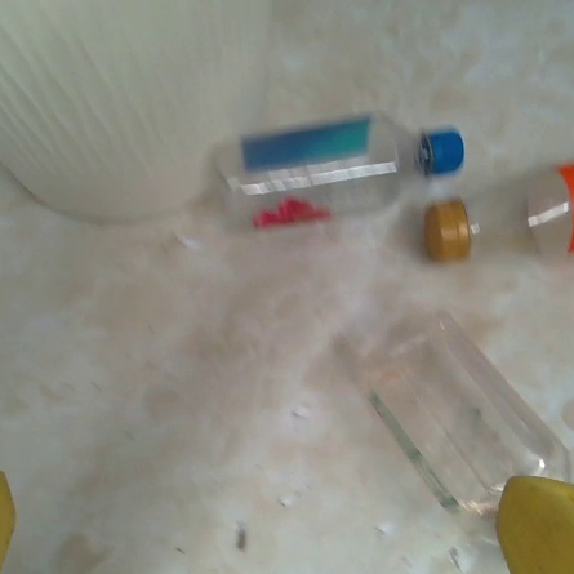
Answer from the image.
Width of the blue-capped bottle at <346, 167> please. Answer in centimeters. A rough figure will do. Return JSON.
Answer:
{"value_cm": 6}
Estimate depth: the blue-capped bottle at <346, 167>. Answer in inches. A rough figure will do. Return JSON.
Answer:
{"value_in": 13}
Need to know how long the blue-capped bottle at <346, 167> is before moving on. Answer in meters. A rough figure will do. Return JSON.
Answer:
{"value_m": 0.16}
